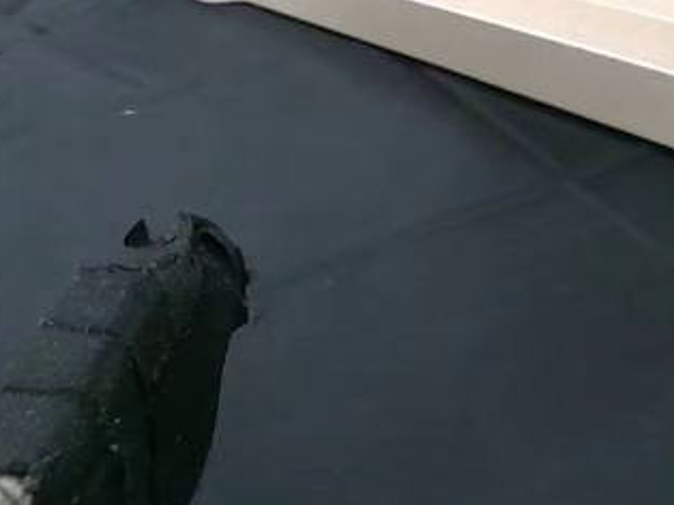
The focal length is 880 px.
Q: Depth of the surface at column 471, row 332 from the viewer?
A: Approximately 27 centimetres.
Q: Does the surface at column 316, row 110 fall at a range of less than 30 centimetres from the camera?
A: No.
Q: what depth is the surface at column 623, row 301 at
A: Approximately 27 centimetres.
